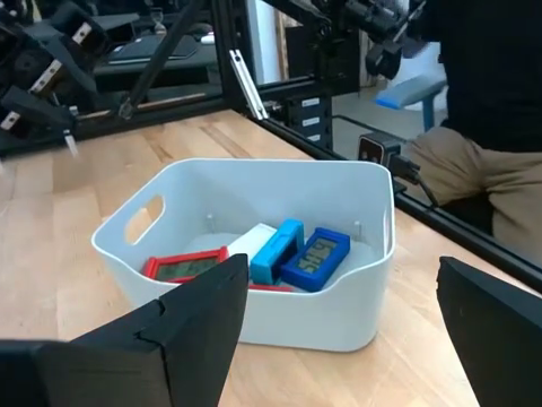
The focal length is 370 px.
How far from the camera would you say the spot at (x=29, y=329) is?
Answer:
0.302 meters
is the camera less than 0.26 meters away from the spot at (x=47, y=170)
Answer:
no
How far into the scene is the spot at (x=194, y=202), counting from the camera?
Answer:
0.366 meters
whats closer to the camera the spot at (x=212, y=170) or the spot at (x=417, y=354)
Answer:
the spot at (x=417, y=354)
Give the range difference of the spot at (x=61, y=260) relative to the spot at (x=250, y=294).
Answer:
0.146 meters
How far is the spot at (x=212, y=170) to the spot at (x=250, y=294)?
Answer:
0.157 meters
